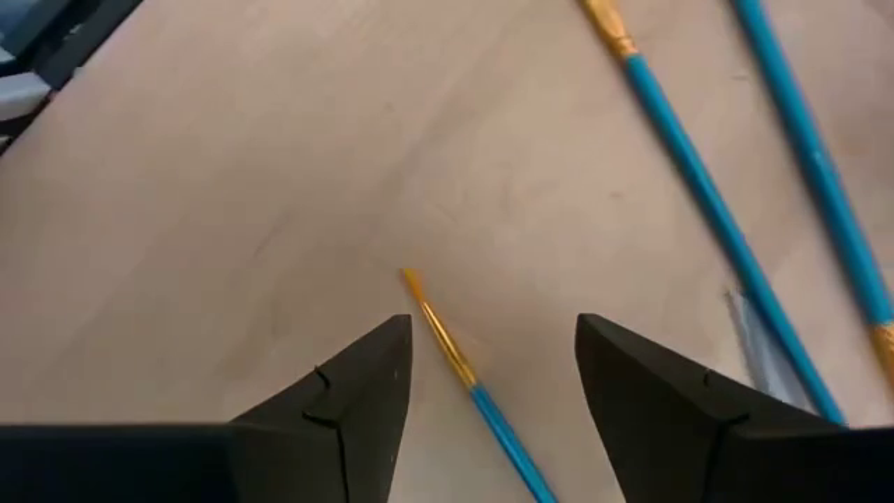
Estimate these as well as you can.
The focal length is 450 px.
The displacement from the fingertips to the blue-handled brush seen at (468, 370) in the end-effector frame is 0.5 cm left, 1.8 cm down and 0.9 cm forward.
